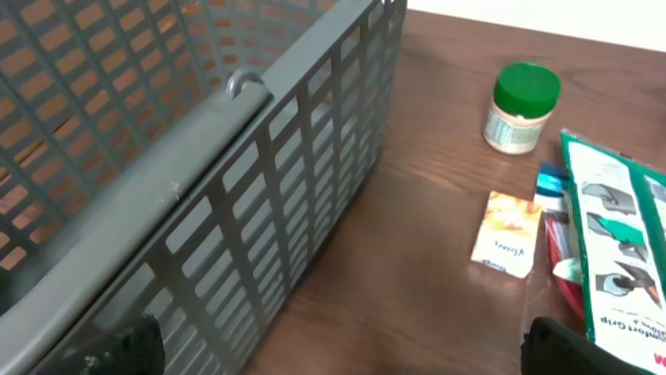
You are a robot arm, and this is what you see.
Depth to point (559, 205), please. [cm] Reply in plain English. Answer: In camera coordinates, point (559, 205) has a depth of 40.2 centimeters.
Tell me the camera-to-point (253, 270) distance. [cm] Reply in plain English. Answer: Relative to the camera, point (253, 270) sits at a depth of 25.5 centimeters.
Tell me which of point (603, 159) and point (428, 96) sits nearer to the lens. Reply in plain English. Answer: In this photo, of point (603, 159) and point (428, 96), the one closer to the camera is point (603, 159).
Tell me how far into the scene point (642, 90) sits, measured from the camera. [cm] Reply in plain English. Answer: Along the camera's viewing axis, point (642, 90) is 50.2 centimeters out.
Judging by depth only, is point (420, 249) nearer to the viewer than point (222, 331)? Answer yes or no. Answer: no
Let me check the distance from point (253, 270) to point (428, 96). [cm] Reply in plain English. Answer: The straight-line distance between point (253, 270) and point (428, 96) is 35.4 centimeters.
